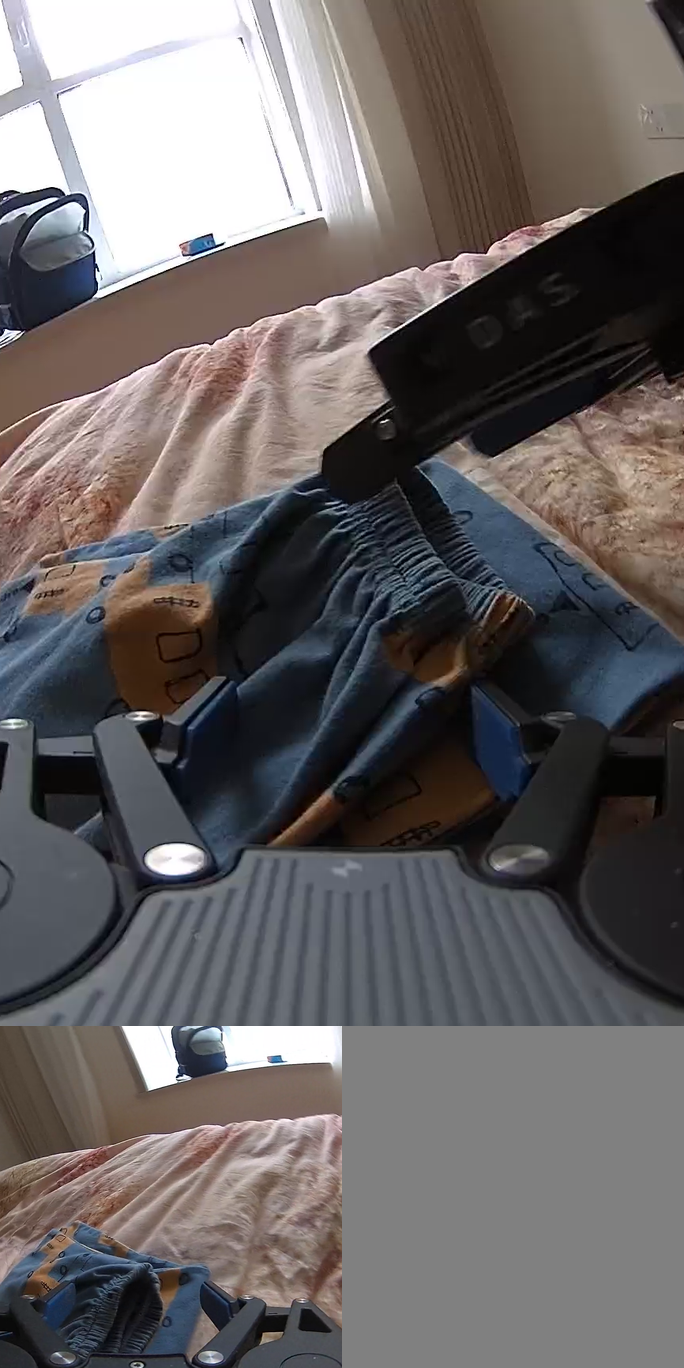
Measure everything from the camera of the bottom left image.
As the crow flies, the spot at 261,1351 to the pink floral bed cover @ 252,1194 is twenty-three centimetres.
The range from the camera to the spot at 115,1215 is thirty-three centimetres.
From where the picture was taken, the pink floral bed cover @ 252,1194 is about twenty-seven centimetres away.
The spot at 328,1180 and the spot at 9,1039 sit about two hundred thirty centimetres from each other.
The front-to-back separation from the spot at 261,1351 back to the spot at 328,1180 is nineteen centimetres.
